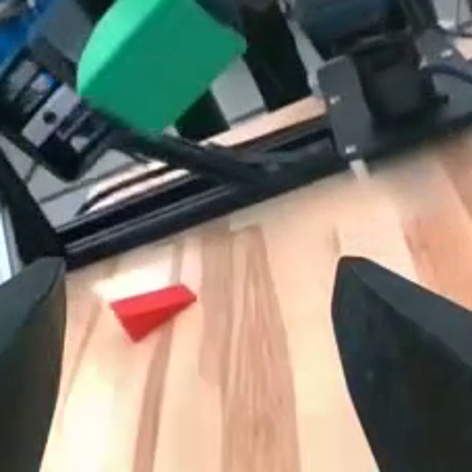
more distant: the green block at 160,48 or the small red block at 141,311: The small red block
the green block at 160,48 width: 0.040 metres
